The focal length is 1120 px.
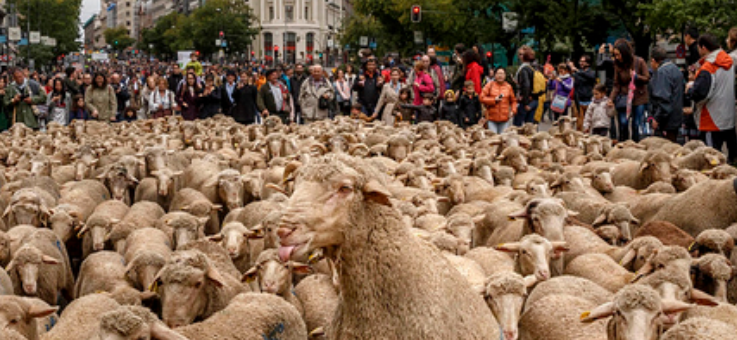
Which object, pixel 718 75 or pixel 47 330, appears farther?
pixel 718 75

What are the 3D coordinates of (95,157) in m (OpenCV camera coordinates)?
(-3.47, -0.16, 14.13)

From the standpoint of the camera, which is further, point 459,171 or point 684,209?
point 459,171

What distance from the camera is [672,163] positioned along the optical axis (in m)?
11.7

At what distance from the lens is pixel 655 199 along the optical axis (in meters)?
10.2

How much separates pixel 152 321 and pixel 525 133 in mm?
12424

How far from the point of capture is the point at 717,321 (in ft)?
17.2

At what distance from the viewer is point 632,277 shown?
699cm

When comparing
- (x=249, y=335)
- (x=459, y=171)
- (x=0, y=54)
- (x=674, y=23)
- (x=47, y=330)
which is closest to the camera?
(x=249, y=335)

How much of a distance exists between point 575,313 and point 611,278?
136 cm

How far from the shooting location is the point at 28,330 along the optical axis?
20.2 feet

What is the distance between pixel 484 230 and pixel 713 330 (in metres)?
4.42

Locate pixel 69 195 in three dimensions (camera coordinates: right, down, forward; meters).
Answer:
(-3.02, 0.26, 11.17)

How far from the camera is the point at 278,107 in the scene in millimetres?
23324

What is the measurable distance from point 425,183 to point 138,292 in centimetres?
554

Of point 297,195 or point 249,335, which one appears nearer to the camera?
point 297,195

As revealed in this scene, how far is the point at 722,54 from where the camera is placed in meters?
13.1

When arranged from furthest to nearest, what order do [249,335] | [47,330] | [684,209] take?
[684,209] > [47,330] > [249,335]

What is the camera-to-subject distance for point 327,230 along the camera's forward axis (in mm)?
4179

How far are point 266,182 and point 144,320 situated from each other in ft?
21.5

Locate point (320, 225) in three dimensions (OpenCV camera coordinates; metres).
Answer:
(-0.18, 0.21, 4.16)

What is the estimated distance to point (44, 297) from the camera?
26.8 feet

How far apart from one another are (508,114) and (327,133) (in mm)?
3394
